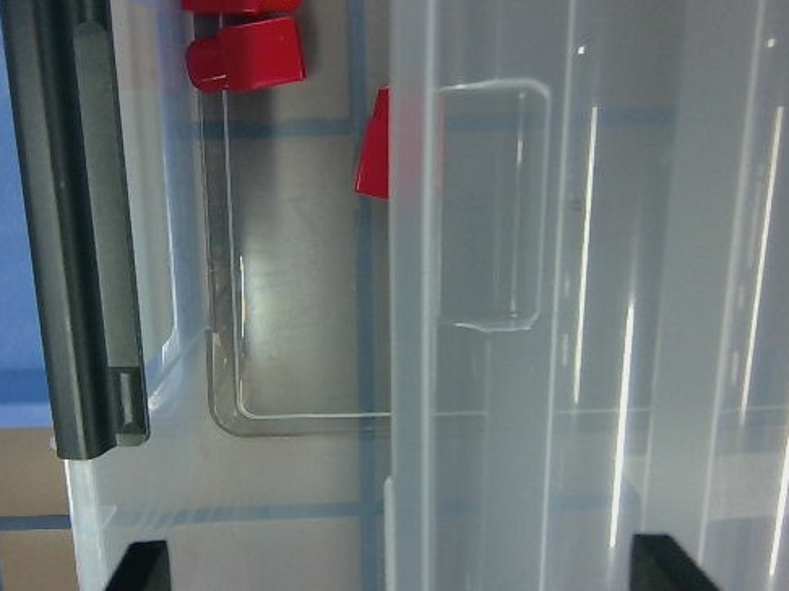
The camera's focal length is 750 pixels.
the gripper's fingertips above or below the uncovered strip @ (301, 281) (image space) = below
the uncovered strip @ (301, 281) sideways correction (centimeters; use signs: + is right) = -3.5
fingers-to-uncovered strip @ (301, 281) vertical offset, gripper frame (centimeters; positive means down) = -2.8
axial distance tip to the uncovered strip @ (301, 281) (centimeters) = 27.7
